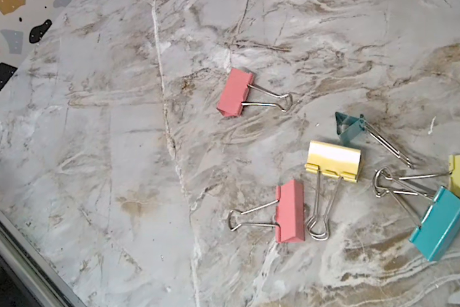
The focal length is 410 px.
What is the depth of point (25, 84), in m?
0.638
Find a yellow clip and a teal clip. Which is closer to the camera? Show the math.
Yellow clip: at (333, 161), depth ≈ 38.4 cm
Teal clip: at (444, 219), depth ≈ 31.8 cm
Compare the depths: 31.8 < 38.4
Closer: teal clip
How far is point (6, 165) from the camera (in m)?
0.571
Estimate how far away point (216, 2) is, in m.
0.562
